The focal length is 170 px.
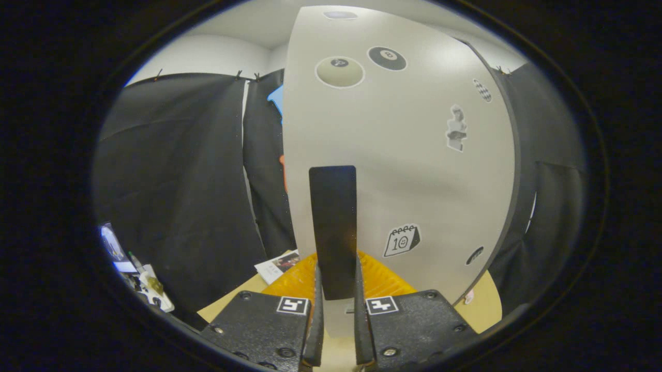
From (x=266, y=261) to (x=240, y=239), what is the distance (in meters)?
0.389

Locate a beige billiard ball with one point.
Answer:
(339, 72)

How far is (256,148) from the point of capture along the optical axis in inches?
36.53

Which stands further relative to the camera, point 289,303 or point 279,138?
point 279,138

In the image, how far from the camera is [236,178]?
881 mm

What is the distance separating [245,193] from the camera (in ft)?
3.044

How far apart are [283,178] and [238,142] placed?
42.5 centimetres

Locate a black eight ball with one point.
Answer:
[387, 58]

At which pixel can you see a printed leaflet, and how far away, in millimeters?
(277, 266), 600 millimeters

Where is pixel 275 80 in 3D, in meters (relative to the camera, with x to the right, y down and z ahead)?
(-0.423, -0.863, 0.876)

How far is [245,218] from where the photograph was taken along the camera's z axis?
0.914 metres

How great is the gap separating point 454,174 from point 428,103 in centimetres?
10.8

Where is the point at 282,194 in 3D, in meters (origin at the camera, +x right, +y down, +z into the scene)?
(-0.299, 0.044, 0.903)

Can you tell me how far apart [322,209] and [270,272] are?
626 millimetres

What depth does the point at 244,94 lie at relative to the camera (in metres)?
0.929

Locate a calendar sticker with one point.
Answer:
[402, 240]

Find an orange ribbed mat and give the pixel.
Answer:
(300, 281)

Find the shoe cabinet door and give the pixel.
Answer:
(403,155)

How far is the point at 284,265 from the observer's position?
24.00 inches

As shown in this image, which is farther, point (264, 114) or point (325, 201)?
point (264, 114)

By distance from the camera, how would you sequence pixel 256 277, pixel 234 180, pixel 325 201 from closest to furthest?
1. pixel 325 201
2. pixel 256 277
3. pixel 234 180

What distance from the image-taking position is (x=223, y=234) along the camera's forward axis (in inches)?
31.52

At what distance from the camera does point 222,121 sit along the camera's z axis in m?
0.789
